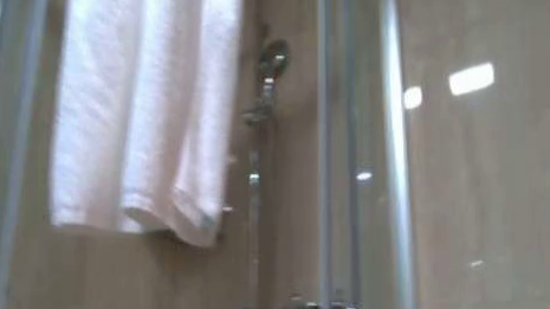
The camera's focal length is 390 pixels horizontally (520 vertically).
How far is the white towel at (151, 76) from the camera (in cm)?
47.7
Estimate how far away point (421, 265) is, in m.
1.006
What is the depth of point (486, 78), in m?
1.002
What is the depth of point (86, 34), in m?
0.460
